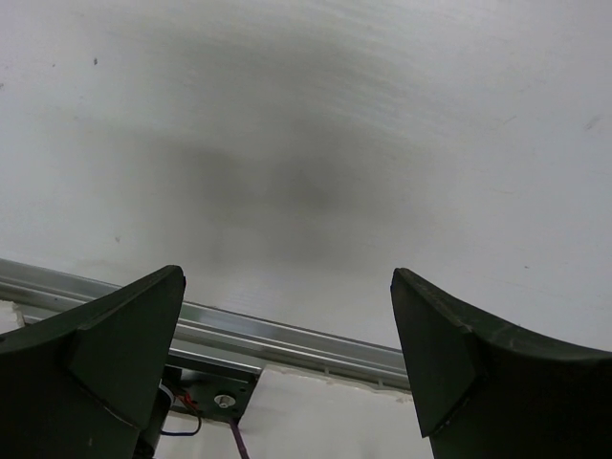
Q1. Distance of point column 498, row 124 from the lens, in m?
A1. Depth: 0.188 meters.

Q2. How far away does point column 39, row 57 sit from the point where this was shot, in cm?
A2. Close to 18.2 centimeters.

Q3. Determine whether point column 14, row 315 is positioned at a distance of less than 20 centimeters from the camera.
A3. No

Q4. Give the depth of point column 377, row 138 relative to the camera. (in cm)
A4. Around 19.7 centimeters.

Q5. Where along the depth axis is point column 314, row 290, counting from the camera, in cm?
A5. 26.8 centimeters.

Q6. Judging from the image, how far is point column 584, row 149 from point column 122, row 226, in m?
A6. Around 0.271 meters, point to point.

